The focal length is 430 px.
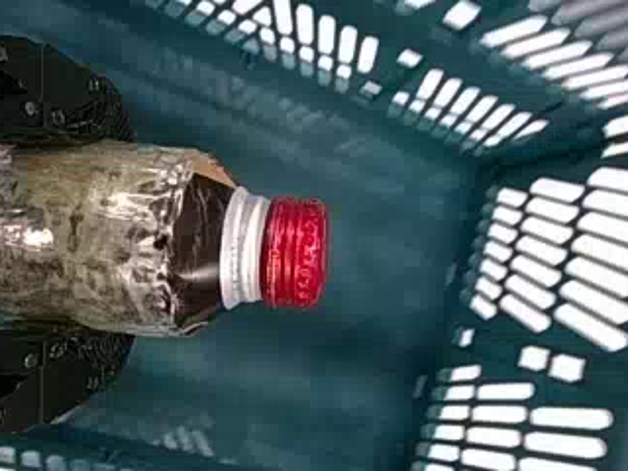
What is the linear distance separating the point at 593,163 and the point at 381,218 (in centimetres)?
14.2

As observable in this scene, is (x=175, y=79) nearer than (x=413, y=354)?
Yes

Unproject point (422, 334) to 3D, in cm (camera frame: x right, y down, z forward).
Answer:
(8.7, 8.0, 35.0)

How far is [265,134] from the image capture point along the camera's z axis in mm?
316

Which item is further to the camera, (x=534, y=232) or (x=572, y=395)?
(x=534, y=232)

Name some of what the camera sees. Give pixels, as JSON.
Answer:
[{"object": "bottle", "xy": [81, 236]}]

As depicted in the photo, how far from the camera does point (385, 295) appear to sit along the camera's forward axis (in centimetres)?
34.4

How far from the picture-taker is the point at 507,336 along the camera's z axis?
11.55 inches

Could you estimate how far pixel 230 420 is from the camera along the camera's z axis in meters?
0.31

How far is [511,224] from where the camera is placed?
31.5 cm

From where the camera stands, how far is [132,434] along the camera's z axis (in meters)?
0.29

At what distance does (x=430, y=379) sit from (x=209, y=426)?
0.572ft

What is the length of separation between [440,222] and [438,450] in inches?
6.82

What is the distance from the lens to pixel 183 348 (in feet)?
0.98

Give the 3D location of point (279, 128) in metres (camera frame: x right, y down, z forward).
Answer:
(-0.026, -0.081, 0.319)

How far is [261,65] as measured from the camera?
0.996 ft

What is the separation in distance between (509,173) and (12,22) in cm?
36.7

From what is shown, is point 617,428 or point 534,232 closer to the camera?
point 617,428
